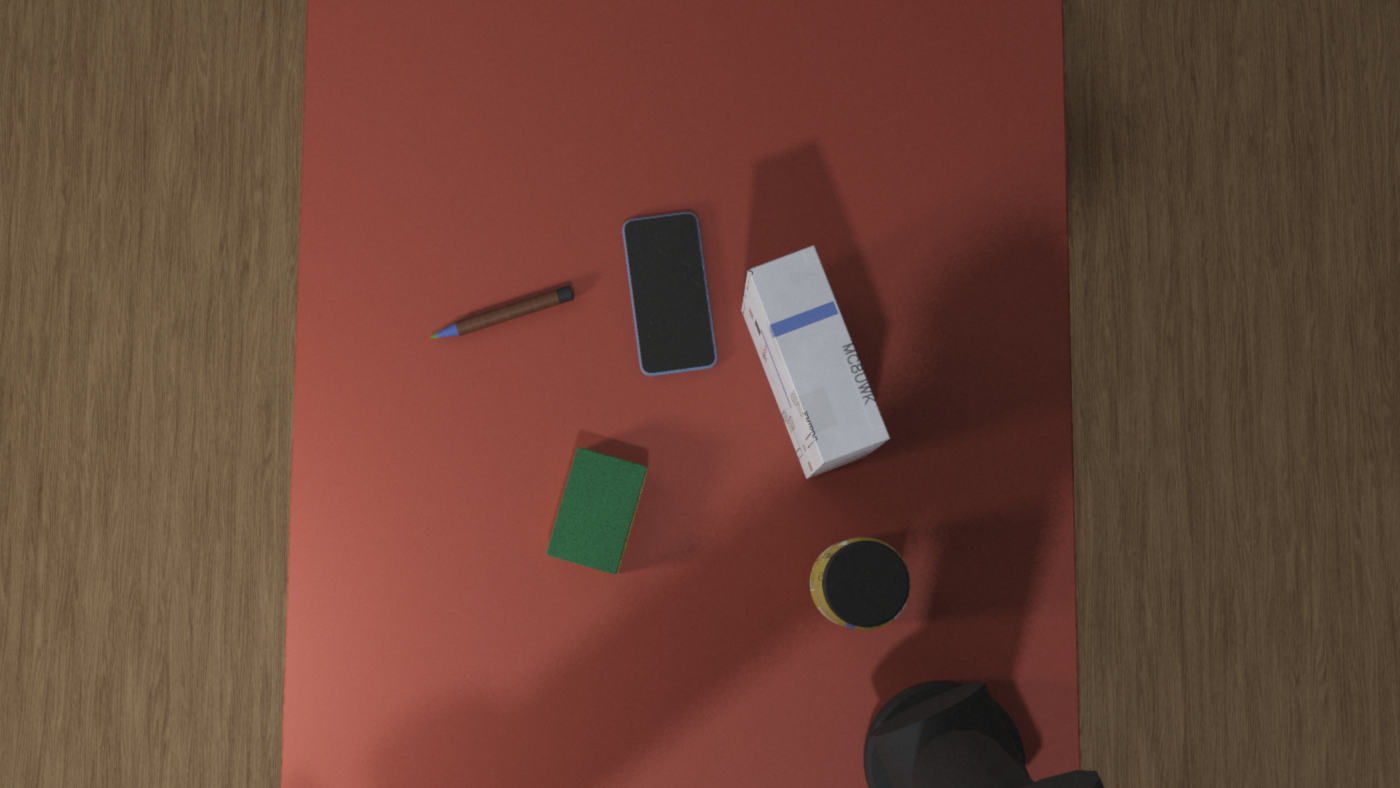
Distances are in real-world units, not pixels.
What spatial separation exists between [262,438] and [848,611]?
1.159 metres

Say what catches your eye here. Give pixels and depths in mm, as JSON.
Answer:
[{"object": "sponge", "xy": [597, 511], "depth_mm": 1423}, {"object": "phone", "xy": [669, 294], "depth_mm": 1470}]

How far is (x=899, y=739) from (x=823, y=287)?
37.0 cm

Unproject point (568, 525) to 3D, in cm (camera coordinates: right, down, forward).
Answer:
(-11.6, 11.6, 142.1)

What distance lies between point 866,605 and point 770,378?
23.4cm

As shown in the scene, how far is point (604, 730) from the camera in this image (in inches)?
56.43

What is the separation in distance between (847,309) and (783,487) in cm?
17.4

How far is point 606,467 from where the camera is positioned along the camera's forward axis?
1.427 metres

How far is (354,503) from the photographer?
1.456m

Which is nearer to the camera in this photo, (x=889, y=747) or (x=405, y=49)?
(x=889, y=747)

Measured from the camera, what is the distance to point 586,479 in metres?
1.426

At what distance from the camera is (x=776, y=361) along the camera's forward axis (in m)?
1.331

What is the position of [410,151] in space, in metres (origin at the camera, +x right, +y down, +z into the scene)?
(-0.269, -0.225, 1.494)

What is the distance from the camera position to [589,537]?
142.0 centimetres

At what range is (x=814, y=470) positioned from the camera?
4.449 ft

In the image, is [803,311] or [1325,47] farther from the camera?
[1325,47]

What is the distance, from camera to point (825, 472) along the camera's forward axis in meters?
1.460

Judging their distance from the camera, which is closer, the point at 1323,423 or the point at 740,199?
the point at 740,199
